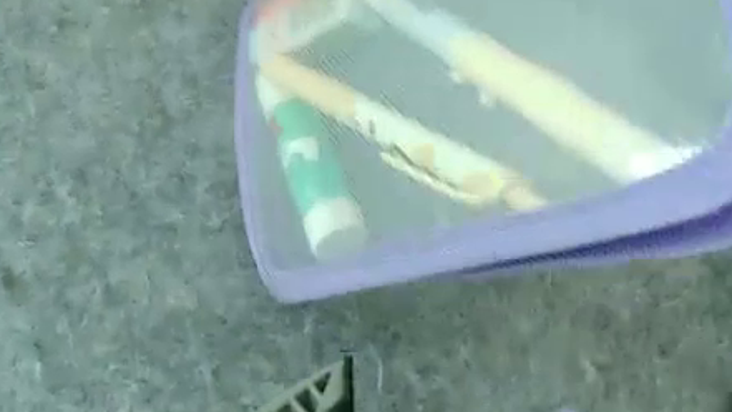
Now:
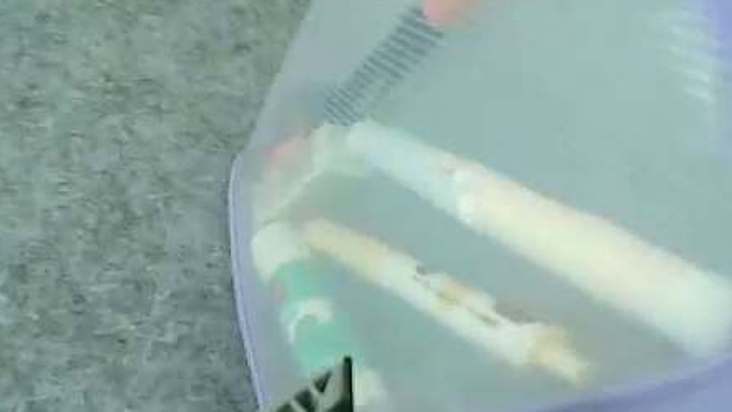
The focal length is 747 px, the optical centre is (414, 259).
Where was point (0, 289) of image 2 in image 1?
[68, 193]
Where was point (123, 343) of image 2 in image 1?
[175, 230]
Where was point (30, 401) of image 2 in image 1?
[105, 283]
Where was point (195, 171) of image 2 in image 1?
[218, 70]
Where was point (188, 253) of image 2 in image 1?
[220, 148]
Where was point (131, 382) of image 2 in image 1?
[186, 263]
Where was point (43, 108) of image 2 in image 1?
[79, 28]
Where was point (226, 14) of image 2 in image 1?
out of view
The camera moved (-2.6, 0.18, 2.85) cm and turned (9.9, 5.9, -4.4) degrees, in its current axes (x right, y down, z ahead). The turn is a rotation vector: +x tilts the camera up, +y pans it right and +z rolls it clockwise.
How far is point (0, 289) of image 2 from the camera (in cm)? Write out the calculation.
In image 1: (68, 193)
Lens distortion: small
With the camera's turn undone = (68, 193) rotated by (-9.9, -5.9, 4.4) degrees = (-28, 291)
Disparity in x = -28 - 0 = -28 px
Pixels from centre = -28 - 414 = -442 px
Depth = (focal length · move right - pixels from centre · move ahead) / disparity = (747 · (-2.6) - (-442) · 2.85) / (-28) = (-1942.2 - (-1259.7)) / (-28) = -682.5 / (-28) = 24.4 cm
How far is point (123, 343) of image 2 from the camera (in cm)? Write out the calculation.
In image 1: (175, 230)
Lens distortion: small
With the camera's turn undone = (175, 230) rotated by (-9.9, -5.9, 4.4) degrees = (83, 339)
Disparity in x = 83 - 123 = -40 px
Pixels from centre = 83 - 414 = -331 px
Depth = (focal length · move right - pixels from centre · move ahead) / disparity = (747 · (-2.6) - (-331) · 2.85) / (-40) = (-1942.2 - (-943.35)) / (-40) = -998.85 / (-40) = 25.0 cm
